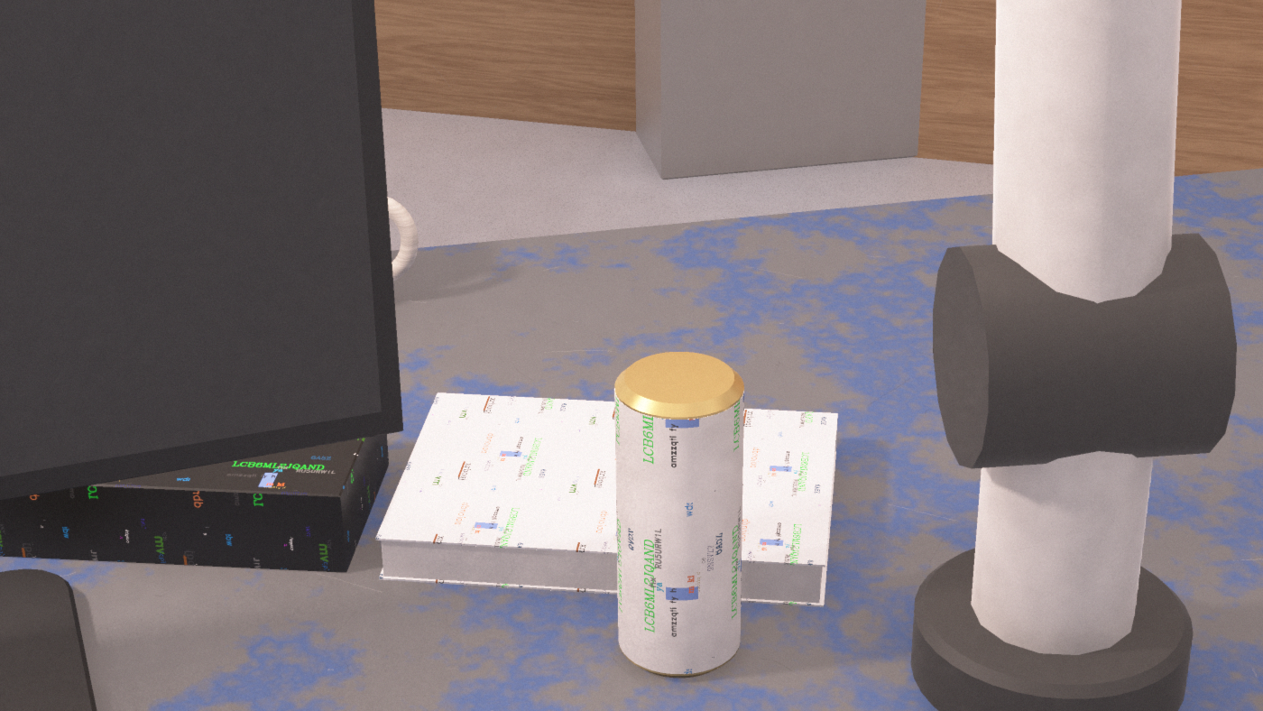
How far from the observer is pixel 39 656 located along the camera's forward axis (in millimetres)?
923

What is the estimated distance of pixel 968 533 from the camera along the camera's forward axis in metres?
1.021

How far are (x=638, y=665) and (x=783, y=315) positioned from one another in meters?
0.352

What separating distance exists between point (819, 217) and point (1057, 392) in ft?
1.812

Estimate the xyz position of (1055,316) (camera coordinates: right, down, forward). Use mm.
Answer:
(158, -15, 804)

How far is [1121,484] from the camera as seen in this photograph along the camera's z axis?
2.760ft

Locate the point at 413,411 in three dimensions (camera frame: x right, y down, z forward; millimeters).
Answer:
(-114, 30, 1131)

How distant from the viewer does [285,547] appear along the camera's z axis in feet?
3.255

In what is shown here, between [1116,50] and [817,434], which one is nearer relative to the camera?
[1116,50]

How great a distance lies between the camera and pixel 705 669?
917mm

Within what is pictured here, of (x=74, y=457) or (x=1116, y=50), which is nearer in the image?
(x=1116, y=50)

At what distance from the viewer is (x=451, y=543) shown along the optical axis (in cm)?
97.7

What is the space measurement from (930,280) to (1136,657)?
428 millimetres

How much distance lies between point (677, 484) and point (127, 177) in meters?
0.248

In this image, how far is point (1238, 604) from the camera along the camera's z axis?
38.06 inches

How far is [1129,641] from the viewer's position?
2.895 ft

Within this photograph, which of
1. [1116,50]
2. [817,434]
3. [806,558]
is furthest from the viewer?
[817,434]
